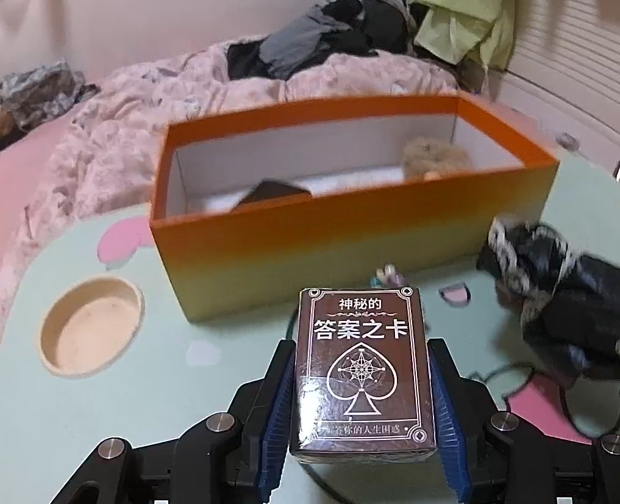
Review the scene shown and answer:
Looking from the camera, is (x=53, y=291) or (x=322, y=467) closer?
(x=322, y=467)

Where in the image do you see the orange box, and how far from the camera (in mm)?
(355, 236), 189 mm

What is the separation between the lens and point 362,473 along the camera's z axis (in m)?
0.13

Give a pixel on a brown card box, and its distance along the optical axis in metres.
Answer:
(363, 376), 0.102 metres

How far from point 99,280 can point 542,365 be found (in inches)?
10.92

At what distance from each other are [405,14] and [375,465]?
133.8cm

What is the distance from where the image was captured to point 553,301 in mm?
123

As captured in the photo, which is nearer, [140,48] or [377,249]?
[377,249]

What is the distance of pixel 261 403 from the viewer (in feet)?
0.29

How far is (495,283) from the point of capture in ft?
0.69

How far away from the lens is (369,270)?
0.21m

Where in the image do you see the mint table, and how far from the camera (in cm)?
(130, 418), 15.6 cm

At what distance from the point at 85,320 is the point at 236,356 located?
0.12 m

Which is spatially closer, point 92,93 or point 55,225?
point 55,225

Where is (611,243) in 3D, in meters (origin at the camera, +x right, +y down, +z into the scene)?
(0.244, -0.007, 0.236)

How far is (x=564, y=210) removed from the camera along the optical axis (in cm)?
27.3

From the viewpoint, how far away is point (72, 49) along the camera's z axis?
105.6 centimetres

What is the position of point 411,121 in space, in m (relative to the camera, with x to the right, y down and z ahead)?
(0.082, -0.110, 0.292)

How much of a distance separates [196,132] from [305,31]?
96.8cm

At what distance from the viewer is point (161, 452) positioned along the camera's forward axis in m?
0.07
